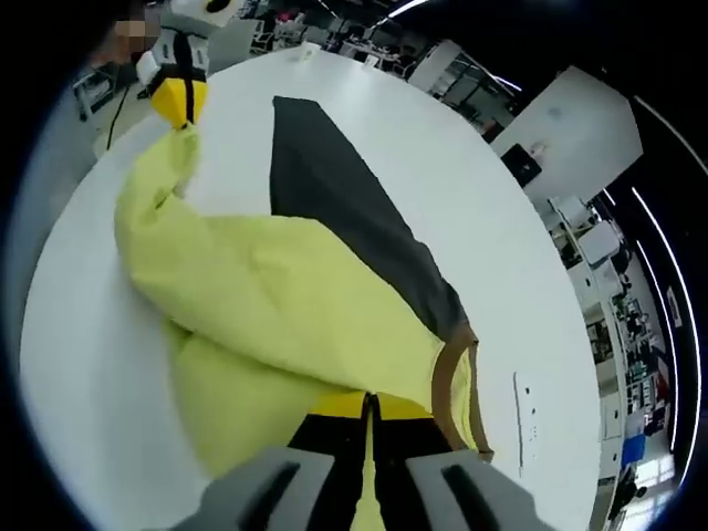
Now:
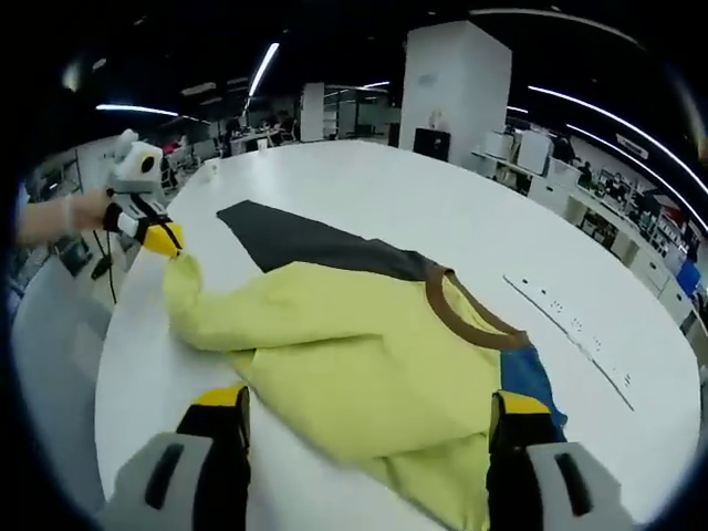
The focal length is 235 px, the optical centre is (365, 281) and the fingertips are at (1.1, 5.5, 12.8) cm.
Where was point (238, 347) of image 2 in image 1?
[177, 319]
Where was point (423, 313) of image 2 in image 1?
[420, 384]
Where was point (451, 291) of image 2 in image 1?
[464, 371]
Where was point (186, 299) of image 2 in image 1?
[140, 201]
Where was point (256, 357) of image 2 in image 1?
[188, 349]
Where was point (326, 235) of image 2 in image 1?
[373, 199]
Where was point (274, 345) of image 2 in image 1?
[222, 343]
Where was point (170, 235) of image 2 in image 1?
[189, 97]
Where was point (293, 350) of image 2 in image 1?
[242, 365]
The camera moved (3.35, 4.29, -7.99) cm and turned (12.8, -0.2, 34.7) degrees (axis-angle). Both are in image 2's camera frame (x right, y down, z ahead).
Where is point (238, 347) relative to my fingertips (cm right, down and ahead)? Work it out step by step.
Match in image 1: (177, 319)
Lens distortion: too large to triangulate
Estimated depth ≈ 17.5 cm
Right of the camera ≈ -11.0 cm
Down from the camera ≈ 5.7 cm
Offset = (right, down, depth) - fingertips = (-11.0, 5.7, 17.5) - (1.1, 5.5, 12.8) = (-12.1, 0.2, 4.7) cm
If I closed now, would that point be between the fingertips? no
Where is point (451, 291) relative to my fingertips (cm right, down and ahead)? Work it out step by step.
Match in image 1: (464, 371)
Lens distortion: too large to triangulate
Estimated depth ≈ 25.1 cm
Right of the camera ≈ 9.7 cm
Down from the camera ≈ 1.1 cm
Offset = (right, down, depth) - fingertips = (9.7, 1.1, 25.1) - (1.1, 5.5, 12.8) = (8.6, -4.4, 12.3) cm
If I closed now, would that point be between the fingertips? no
